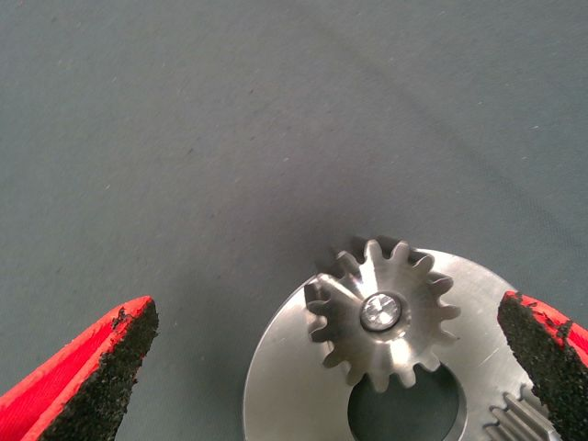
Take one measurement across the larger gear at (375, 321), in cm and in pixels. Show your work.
Real size ≈ 4.5 cm
Opposite edges: (326, 365), (432, 273)
Apparent size = √((432 - 326)² + (365 - 273)²) = 140 px
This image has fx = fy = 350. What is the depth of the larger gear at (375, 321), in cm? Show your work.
Depth = focal length · real size / apparent size = 350 · 4.5 / 140 = 11.2 cm
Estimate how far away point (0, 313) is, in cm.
13.6
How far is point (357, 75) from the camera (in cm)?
14.6
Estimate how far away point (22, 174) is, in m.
0.14
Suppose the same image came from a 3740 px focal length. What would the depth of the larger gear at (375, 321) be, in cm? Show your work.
Depth = focal length · real size / apparent size = 3740 · 4.5 / 140 = 120.2 cm
